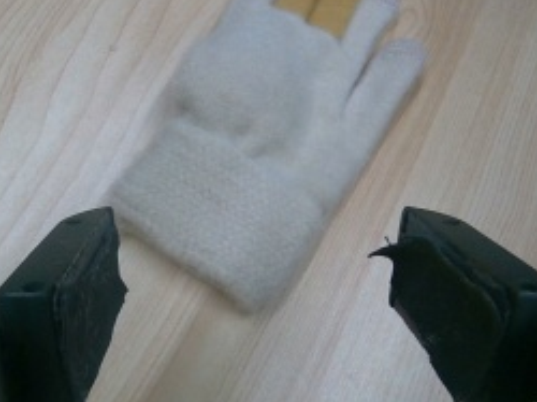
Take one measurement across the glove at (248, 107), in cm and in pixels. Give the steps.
Real size ≈ 8.9 cm
Edges: (180, 65), (357, 175)
Apparent size = √((357 − 180)² + (175 − 65)²) = 208 px
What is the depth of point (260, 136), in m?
0.188
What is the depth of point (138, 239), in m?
0.188
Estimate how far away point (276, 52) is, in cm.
20.0
